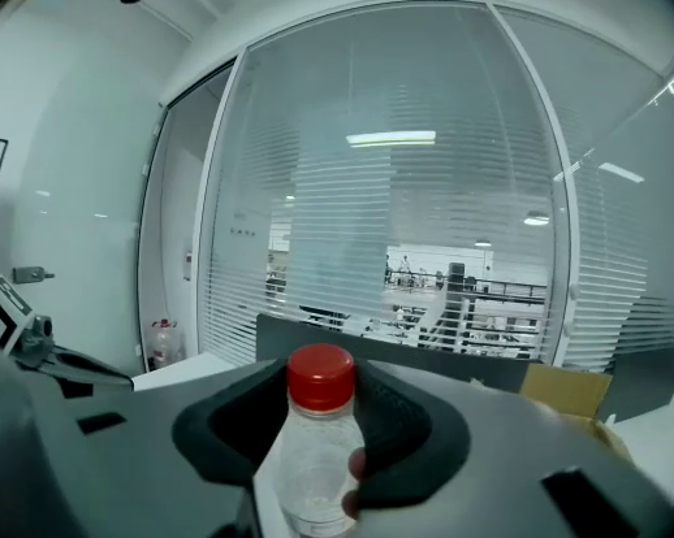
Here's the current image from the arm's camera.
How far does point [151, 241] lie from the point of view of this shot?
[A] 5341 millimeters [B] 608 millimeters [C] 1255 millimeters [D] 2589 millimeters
C
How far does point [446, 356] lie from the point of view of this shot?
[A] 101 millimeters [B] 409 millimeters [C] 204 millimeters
B
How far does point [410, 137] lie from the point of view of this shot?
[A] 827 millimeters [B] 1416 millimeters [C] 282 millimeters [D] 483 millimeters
D
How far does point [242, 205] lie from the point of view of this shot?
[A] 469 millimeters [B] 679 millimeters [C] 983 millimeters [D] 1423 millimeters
B
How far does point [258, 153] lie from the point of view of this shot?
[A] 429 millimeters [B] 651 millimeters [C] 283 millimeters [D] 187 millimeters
B
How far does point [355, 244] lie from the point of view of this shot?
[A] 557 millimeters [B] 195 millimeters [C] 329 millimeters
A
